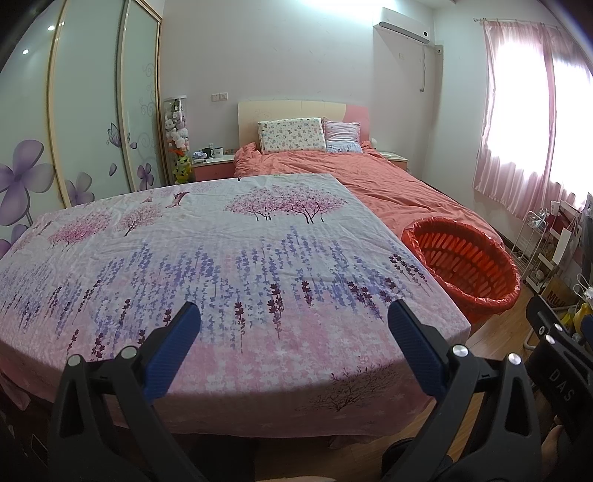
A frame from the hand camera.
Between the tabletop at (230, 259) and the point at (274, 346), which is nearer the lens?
The point at (274, 346).
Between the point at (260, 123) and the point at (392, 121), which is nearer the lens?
The point at (260, 123).
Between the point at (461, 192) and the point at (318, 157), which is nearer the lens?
The point at (318, 157).
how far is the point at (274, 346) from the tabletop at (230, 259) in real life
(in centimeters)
Roughly 15 centimetres in a straight line.
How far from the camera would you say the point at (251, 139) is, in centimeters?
217 centimetres from the camera.
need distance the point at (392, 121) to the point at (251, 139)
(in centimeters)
Estimated: 181 centimetres.
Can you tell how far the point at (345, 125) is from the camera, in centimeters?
224 centimetres, roughly.
